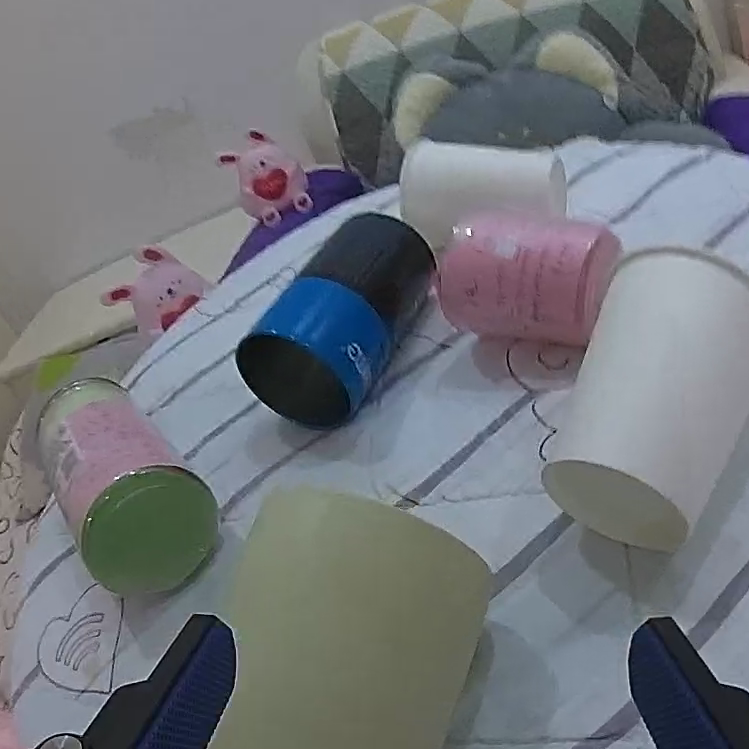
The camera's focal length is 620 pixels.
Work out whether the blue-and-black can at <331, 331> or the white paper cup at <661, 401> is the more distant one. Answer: It would be the blue-and-black can.
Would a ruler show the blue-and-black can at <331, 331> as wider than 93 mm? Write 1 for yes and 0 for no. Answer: 0
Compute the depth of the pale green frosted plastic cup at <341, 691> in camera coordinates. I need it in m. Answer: The camera is 0.144 m from the pale green frosted plastic cup at <341, 691>.
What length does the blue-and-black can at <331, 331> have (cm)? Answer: It comes to about 12.1 cm.
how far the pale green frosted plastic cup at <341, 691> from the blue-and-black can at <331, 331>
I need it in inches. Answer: They're about 6.7 in apart.
